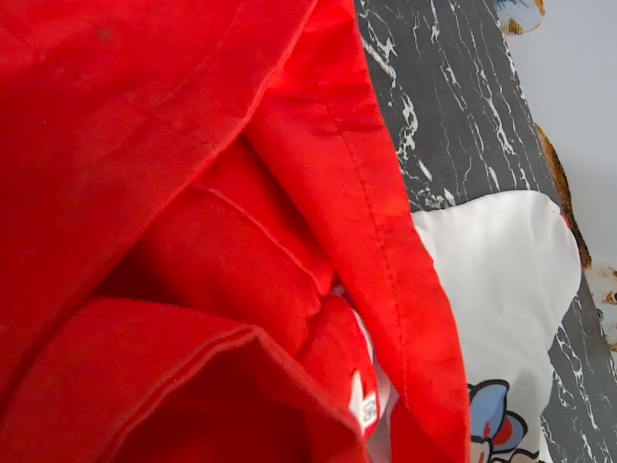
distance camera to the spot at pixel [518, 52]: 0.476 meters
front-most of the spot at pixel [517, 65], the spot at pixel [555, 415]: the spot at pixel [555, 415]
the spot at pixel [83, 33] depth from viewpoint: 0.116 meters
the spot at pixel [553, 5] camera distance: 0.433 meters
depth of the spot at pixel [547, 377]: 0.270 meters
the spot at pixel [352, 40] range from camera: 0.170 meters
